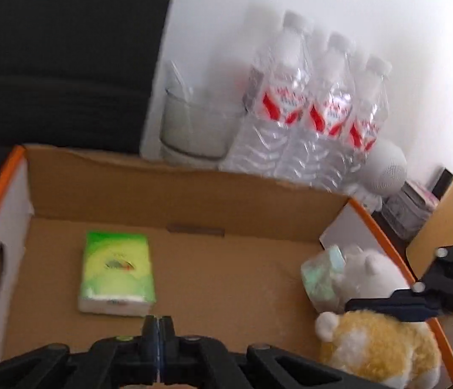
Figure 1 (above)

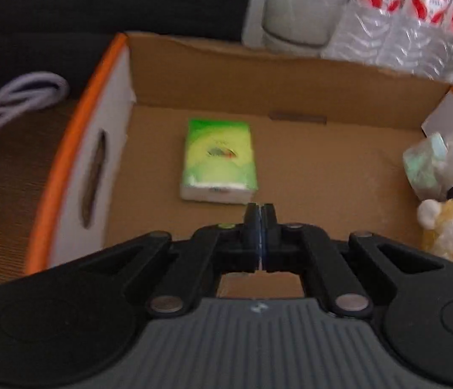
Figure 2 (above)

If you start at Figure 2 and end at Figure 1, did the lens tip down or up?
up

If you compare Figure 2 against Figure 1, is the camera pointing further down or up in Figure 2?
down

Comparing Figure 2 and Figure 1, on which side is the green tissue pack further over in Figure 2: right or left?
right

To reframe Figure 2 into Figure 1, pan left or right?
right

